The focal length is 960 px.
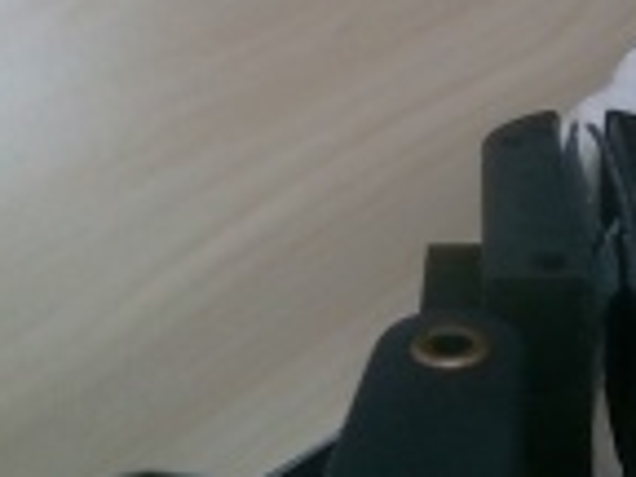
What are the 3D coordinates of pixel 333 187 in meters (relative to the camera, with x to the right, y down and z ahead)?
(0.006, -0.017, 0.314)

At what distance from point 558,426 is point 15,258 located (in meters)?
0.235

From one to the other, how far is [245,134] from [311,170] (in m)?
0.027

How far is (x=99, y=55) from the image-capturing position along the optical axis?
35.3cm

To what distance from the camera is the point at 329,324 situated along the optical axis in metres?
0.279

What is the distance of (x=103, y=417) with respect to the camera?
0.258 m

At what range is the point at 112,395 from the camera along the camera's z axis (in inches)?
10.30

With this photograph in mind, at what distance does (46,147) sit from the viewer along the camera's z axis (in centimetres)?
32.0

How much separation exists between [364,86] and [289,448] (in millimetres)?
147

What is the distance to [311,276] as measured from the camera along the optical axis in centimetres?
29.0

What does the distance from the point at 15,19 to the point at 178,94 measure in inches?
2.79

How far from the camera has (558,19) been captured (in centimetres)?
38.6

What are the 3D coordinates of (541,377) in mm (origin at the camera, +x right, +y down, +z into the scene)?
(18, 11, 78)

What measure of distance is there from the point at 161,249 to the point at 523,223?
0.219 meters

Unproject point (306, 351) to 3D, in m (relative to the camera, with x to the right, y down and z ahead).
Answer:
(-0.002, 0.030, 0.273)

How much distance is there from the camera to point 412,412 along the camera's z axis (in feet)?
0.216

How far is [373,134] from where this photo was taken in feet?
1.090

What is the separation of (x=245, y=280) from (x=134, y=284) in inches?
1.19
